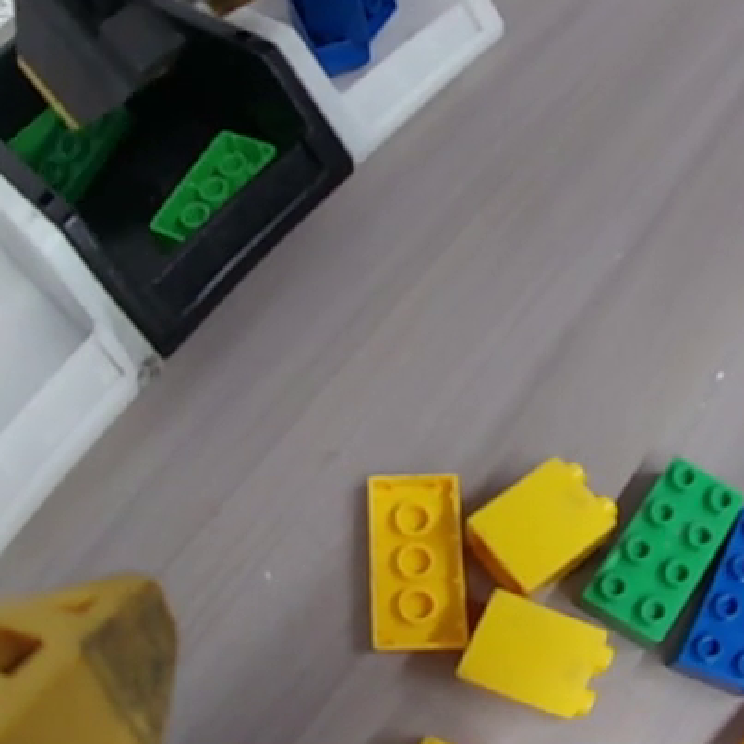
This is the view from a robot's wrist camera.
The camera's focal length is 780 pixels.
Q: Which side edge of the frame is the blue brick seen at (x=732, y=641) farthest from: left or right?
A) left
B) right
A: A) left
Q: Which side of the yellow brick seen at (x=538, y=532), right or left in the image, would need padding to protect it from a sideways knock against the green brick seen at (x=665, y=551)?
A) right
B) left
A: A) right
Q: To push the green brick seen at (x=665, y=551) away from the yellow brick seen at (x=538, y=532), should I put my hand on the left or right side of the green brick seen at (x=665, y=551), as seen from the camera?
A) right
B) left
A: B) left
Q: Starting from the middle of the photo, should the arm slide right or left to avoid the blue brick seen at (x=732, y=641)?
A) right
B) left
A: B) left
